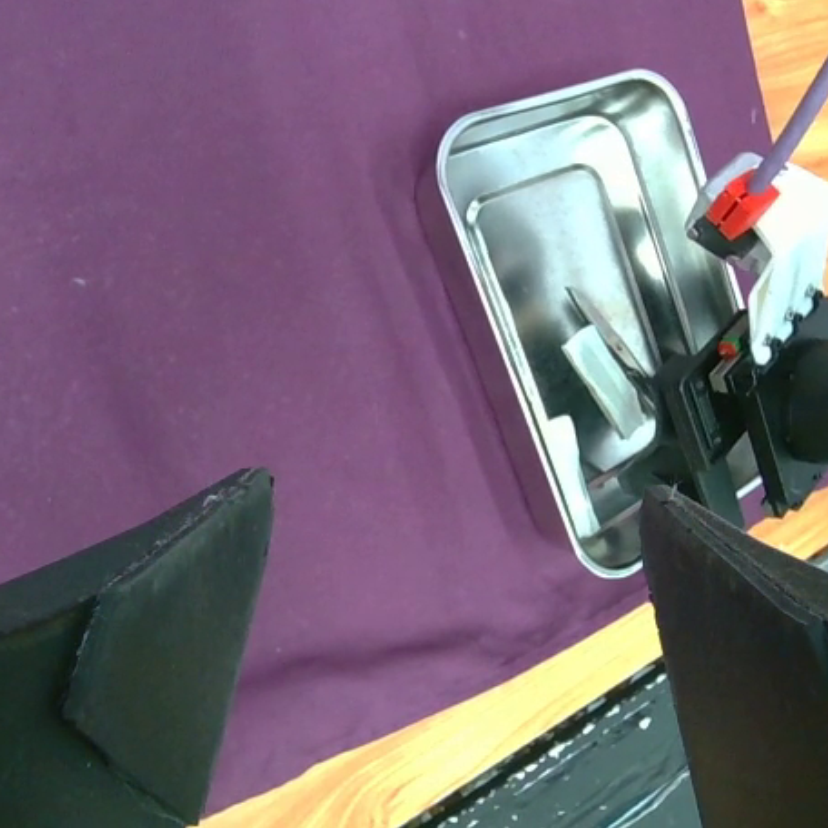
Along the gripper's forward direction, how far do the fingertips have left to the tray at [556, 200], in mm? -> 261mm
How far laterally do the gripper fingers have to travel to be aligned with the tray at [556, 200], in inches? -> Right 2.0in
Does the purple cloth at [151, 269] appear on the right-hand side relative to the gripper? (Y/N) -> N
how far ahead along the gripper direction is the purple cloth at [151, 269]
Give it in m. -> 0.155m
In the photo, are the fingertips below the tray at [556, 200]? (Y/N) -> Y
